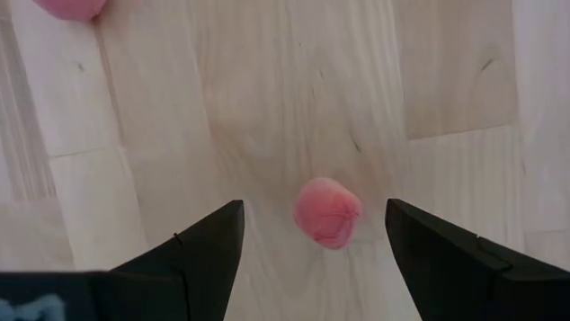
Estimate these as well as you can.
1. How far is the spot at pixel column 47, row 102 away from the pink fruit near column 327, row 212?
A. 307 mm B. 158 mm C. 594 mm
B. 158 mm
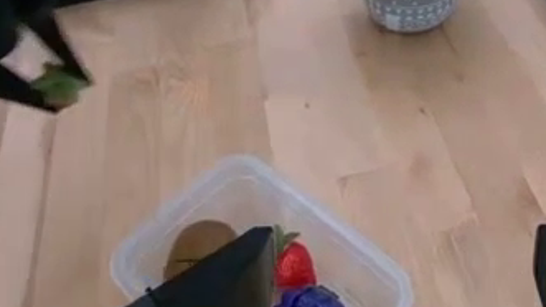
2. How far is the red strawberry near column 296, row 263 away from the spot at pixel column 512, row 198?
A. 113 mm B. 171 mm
B. 171 mm
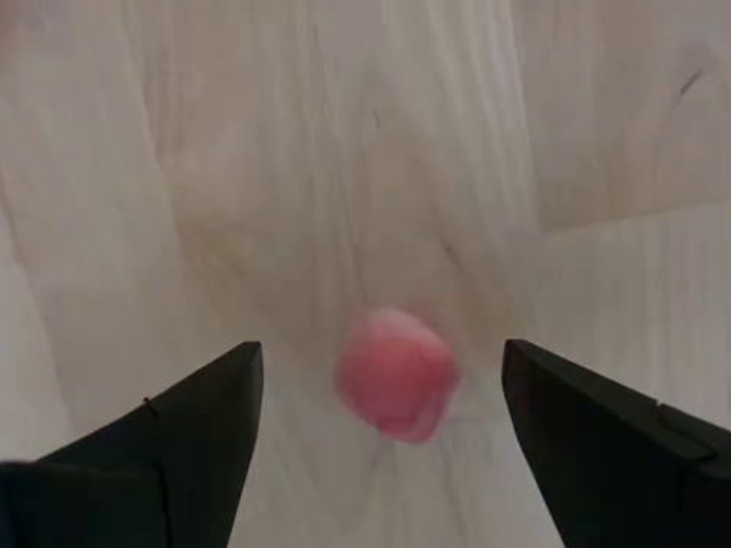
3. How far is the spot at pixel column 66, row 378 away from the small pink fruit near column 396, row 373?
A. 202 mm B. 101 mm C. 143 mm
B. 101 mm
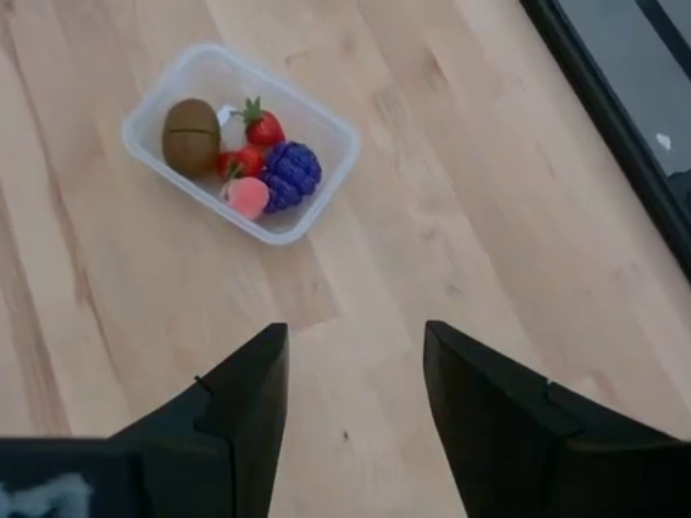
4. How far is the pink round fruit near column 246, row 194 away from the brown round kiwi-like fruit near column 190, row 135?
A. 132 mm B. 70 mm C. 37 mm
B. 70 mm
